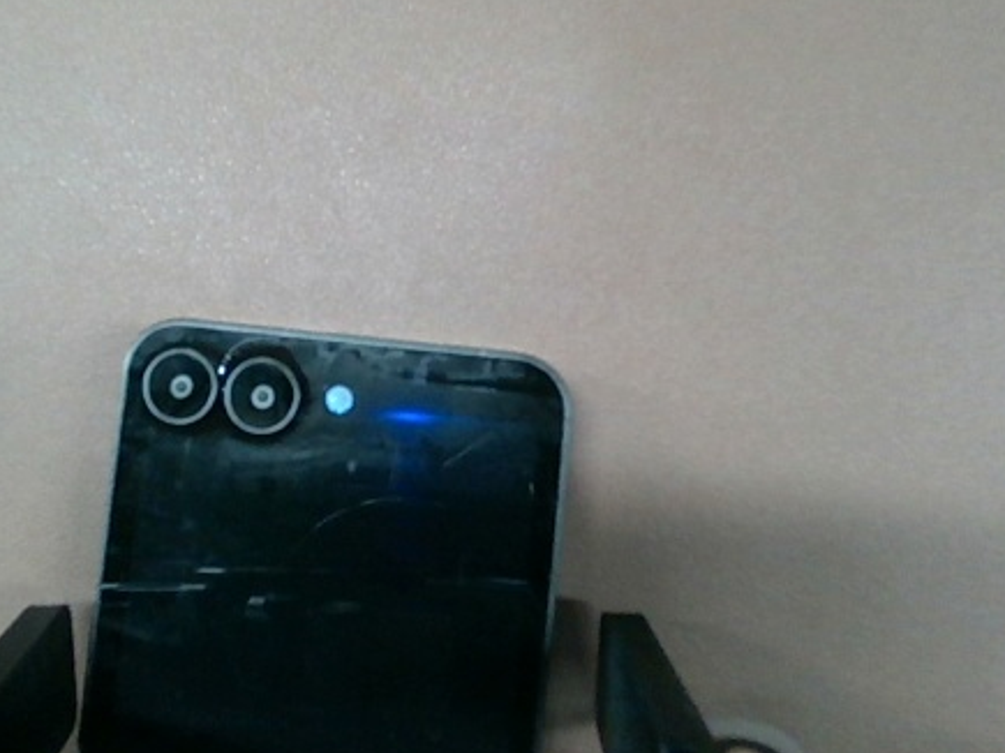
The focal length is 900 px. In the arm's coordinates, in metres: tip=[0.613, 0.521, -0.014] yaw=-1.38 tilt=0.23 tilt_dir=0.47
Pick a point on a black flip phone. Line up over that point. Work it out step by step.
Black flip phone: pixel (322, 617)
Going straight down, the gripper lands at: (344, 633)
Gap right in the picture ≈ 0.000 m
Gap up in the picture ≈ 0.008 m
Picture right, in the arm's axes = (cos(yaw), sin(yaw)) = (cos(-1.38), sin(-1.38)) = (0.190, -0.982)
Picture up, in the arm's axes = (-sin(yaw), cos(yaw)) = (0.982, 0.190)
Move = gap right · picture right + gap up · picture up = 0.000 · (0.190, -0.982) + 0.008 · (0.982, 0.190) = (0.008, 0.002) m
Goal = tip + move = (0.613, 0.521) + (0.008, 0.002) = (0.621, 0.523) m
Length of the move = √(0.008² + 0.002²) = 0.008 m
Lined up before moving (within 0.02 m)? 0.008 < 0.02, so yes
